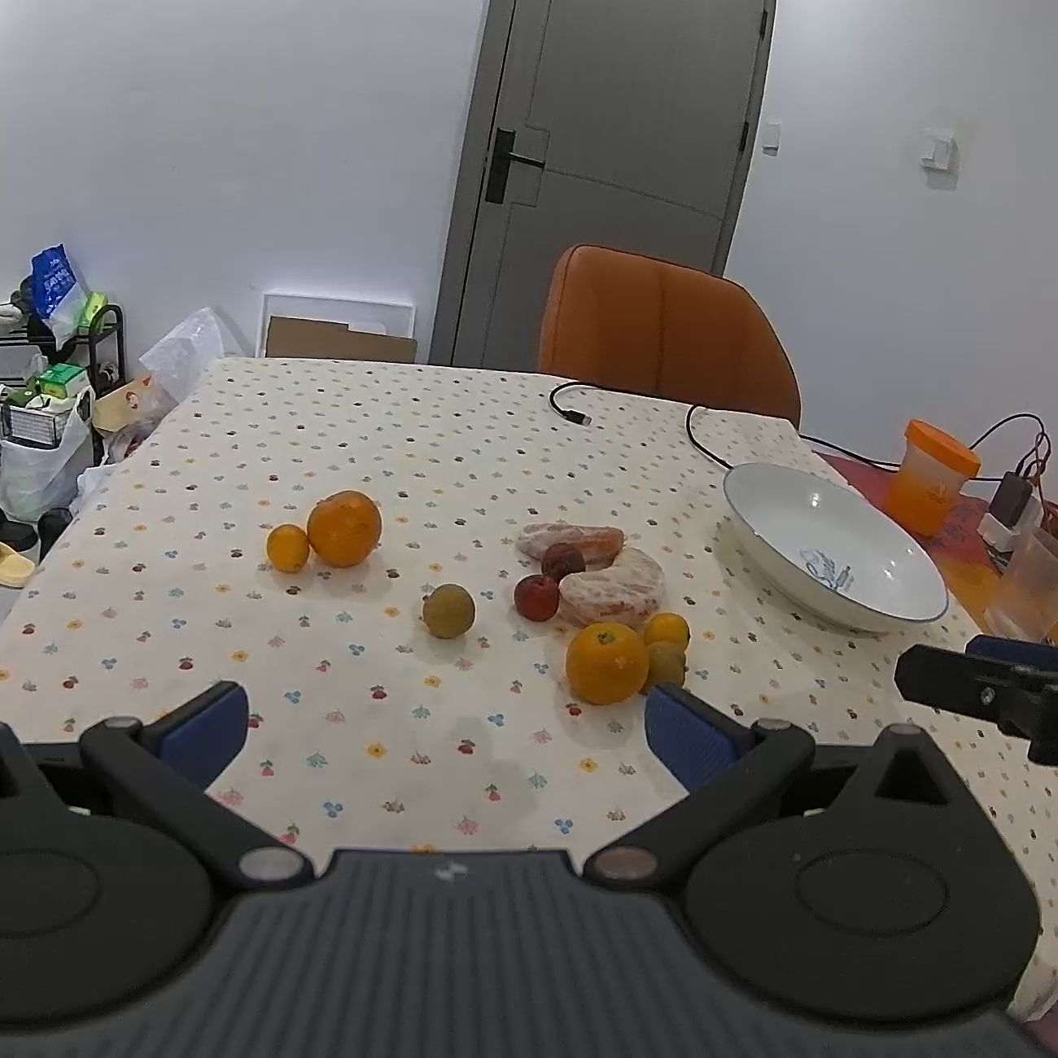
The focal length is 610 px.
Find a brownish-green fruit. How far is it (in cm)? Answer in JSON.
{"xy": [448, 611], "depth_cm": 29.0}
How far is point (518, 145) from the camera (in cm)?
145.7
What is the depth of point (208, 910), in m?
0.05
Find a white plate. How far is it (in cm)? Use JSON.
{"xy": [819, 541], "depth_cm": 44.3}
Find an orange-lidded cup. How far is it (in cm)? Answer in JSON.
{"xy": [937, 465], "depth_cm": 49.2}
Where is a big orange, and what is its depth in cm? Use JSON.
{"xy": [344, 526], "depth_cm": 31.6}
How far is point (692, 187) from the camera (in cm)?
153.7
